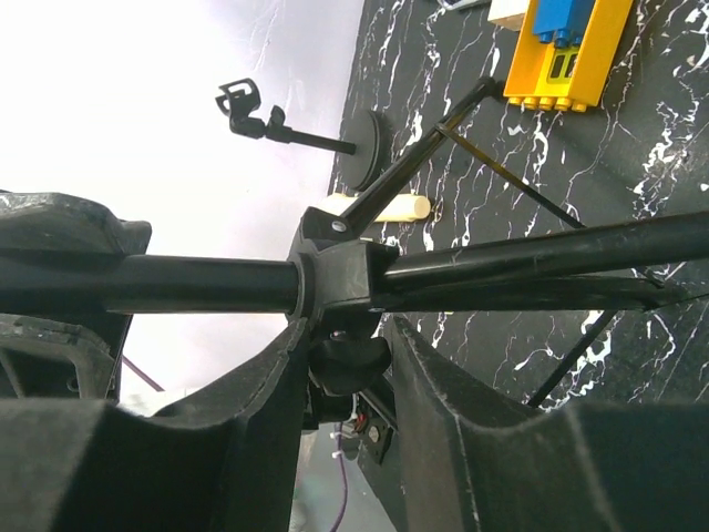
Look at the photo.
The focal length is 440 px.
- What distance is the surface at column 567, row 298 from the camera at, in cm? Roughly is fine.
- The surface at column 567, row 298 sits about 18cm away.
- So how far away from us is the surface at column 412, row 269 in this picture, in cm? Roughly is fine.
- It's roughly 13cm from the lens.
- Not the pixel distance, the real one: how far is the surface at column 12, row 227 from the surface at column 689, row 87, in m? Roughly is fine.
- Somewhere around 0.34m.
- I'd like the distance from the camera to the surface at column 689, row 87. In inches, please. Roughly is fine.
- That's 10in.
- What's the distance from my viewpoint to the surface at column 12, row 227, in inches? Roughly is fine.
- 4in or so.
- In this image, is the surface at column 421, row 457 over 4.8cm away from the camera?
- Yes
